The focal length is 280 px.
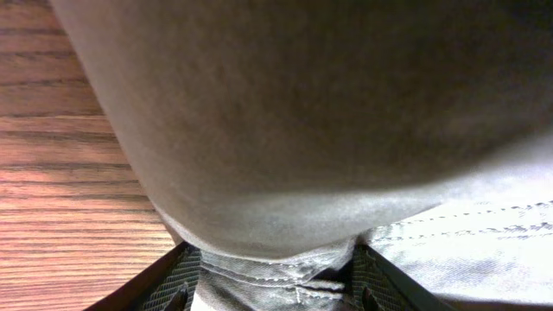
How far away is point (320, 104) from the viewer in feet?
0.210

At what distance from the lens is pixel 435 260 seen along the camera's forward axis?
10.4 centimetres

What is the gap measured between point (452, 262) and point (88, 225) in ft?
0.424

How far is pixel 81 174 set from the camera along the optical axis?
0.078 m

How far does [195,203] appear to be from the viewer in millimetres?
82

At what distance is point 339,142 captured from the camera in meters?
0.070

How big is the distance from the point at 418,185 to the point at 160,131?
0.071 m

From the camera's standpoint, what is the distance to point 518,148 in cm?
7.4

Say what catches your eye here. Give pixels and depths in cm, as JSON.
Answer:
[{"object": "grey cotton shorts", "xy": [328, 112], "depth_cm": 6.5}]

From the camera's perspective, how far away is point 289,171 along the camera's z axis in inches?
2.90

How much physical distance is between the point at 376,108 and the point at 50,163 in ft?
0.281

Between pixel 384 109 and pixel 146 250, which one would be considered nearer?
pixel 384 109

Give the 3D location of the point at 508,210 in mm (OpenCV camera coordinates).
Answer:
(77, 18, 92)

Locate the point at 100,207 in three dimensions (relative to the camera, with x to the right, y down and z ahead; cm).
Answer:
(-5.5, 1.6, 8.6)

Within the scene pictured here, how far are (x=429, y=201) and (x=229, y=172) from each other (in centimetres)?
6.0

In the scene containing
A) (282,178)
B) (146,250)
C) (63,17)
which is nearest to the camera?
(63,17)

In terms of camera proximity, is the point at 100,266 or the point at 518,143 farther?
the point at 100,266

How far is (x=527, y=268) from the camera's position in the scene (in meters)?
0.107
